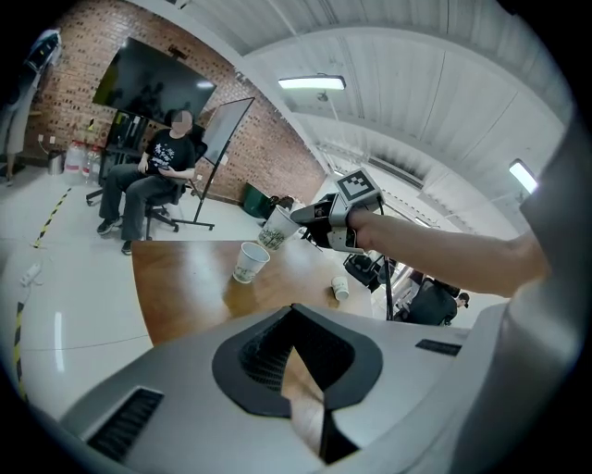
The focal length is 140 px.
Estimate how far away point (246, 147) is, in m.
2.633
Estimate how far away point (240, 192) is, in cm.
318.5
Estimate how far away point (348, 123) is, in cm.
216.5
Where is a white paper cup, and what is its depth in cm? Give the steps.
Position in the image: (251, 262)
Opposite edges: (238, 254), (258, 271)
Apparent span = sqrt((258 - 238)**2 + (271 - 254)**2) = 26 px
Physical span ~ 6.1 cm
Distance = focal length * physical span / apparent span = 140 * 6.1 / 26 = 32.8 cm
